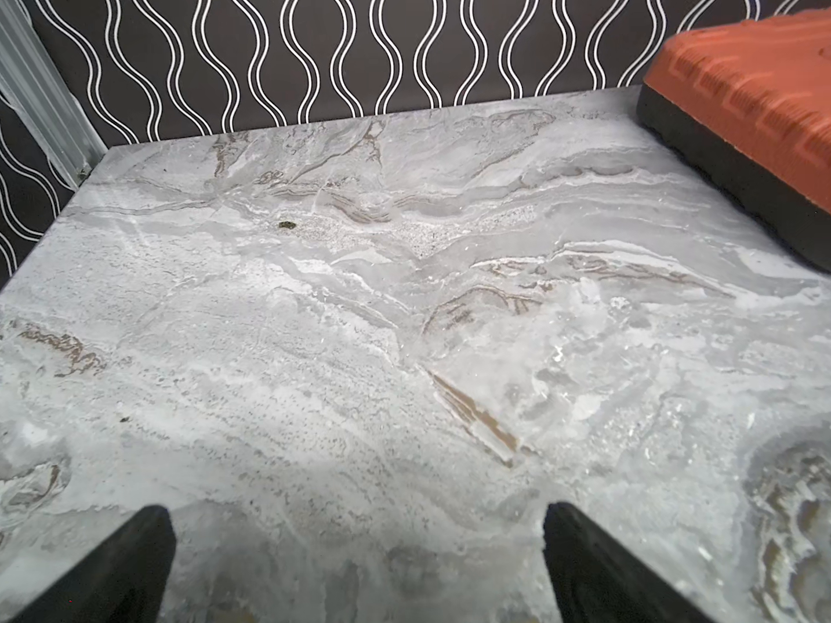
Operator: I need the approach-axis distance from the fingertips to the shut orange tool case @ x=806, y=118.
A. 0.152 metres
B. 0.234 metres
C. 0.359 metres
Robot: A
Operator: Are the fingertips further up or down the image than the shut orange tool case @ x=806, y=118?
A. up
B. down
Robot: B
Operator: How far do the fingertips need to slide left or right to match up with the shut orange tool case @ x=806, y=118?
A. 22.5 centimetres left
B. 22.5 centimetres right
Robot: B
